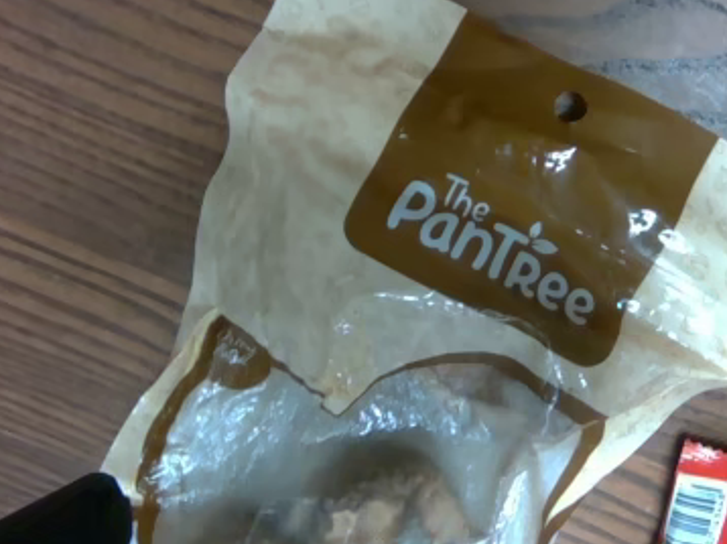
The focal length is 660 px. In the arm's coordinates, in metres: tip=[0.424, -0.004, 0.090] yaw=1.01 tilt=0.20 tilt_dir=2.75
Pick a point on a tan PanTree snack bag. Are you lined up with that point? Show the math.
Tan PanTree snack bag: at (506, 264)
Where the gripper would land: (470, 348)
Offset right in the picture ≈ 0.008 m
Offset up in the picture ≈ 0.021 m
Picture right, in the arm's axes = (cos(yaw), sin(yaw)) = (cos(1.01), sin(1.01)) = (0.532, 0.847)
Picture up, in the arm's axes = (-sin(yaw), cos(yaw)) = (-0.847, 0.532)
Move = offset right × picture right + offset up × picture up = 0.008 × (0.532, 0.847) + 0.021 × (-0.847, 0.532) = (-0.014, 0.018) m
Goal = tip + move = (0.424, -0.004) + (-0.014, 0.018) = (0.410, 0.014) m
Distance to move = √((-0.014)² + 0.018²) = 0.023 m
Lined up (within 0.02 m)? 0.023 ≥ 0.02, so no
